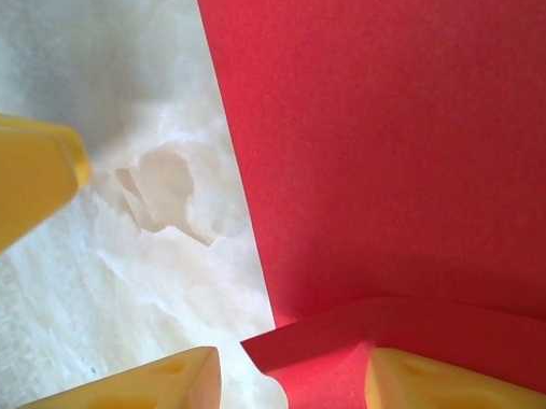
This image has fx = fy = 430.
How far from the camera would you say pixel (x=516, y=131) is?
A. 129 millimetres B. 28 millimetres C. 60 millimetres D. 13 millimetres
C

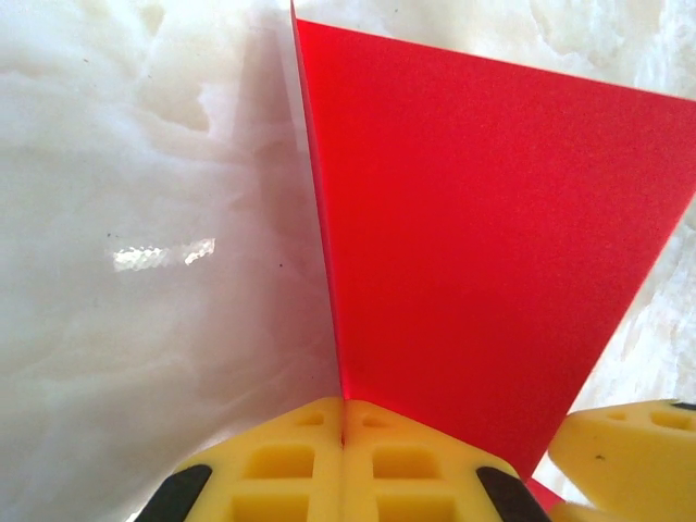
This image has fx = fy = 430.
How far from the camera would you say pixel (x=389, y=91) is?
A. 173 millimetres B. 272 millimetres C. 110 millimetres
C

